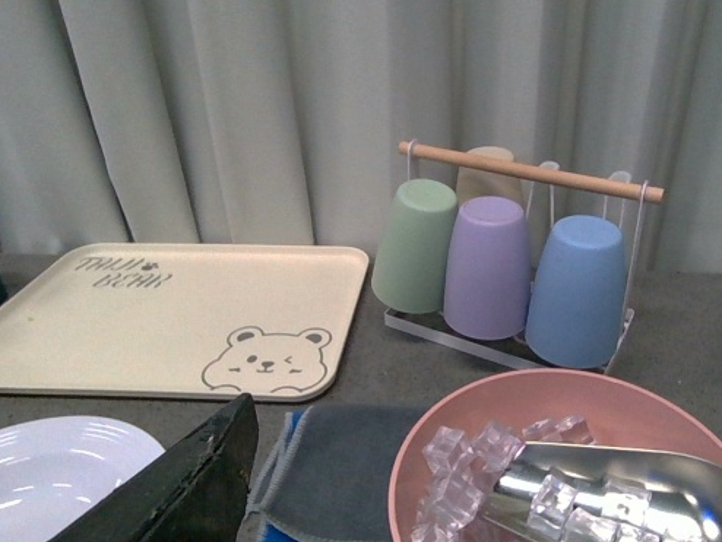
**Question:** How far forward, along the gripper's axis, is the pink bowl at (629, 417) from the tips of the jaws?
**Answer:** Around 210 millimetres forward.

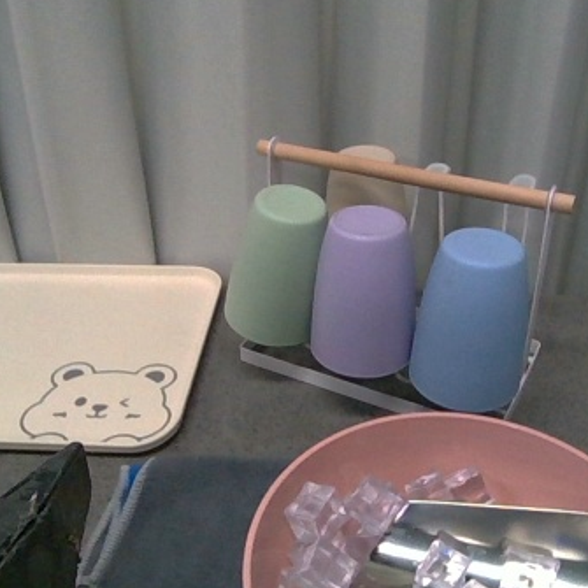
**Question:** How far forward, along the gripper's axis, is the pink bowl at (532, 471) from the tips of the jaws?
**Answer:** Around 210 millimetres forward.

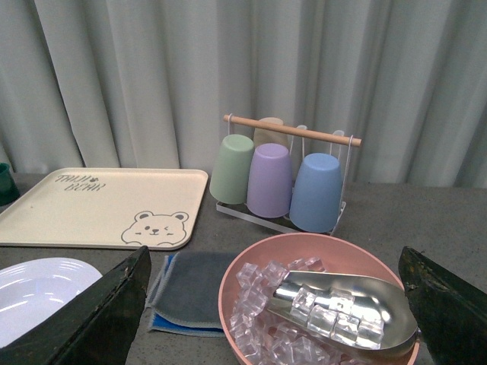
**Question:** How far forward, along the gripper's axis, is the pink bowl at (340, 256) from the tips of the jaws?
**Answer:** Around 213 millimetres forward.

